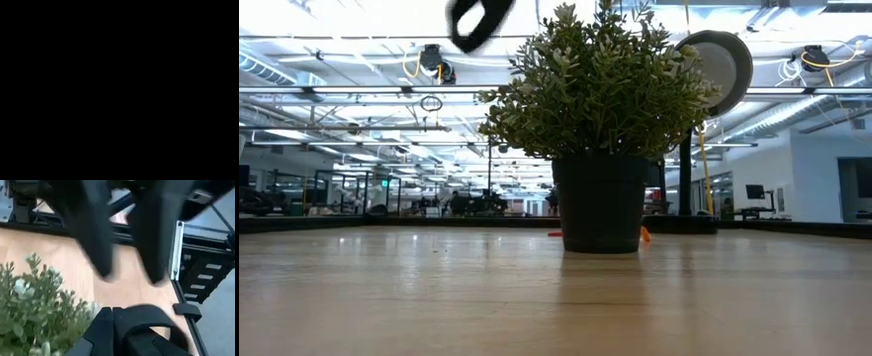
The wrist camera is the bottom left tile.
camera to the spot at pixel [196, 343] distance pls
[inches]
Roughly 17.1in.
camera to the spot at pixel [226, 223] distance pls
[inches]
Roughly 117.0in.
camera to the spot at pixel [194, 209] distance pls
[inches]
Roughly 8.1in.
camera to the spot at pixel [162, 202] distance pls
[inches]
Roughly 5.6in.
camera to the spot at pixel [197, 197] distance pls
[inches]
Roughly 7.7in.
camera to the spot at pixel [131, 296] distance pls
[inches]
Roughly 18.7in.
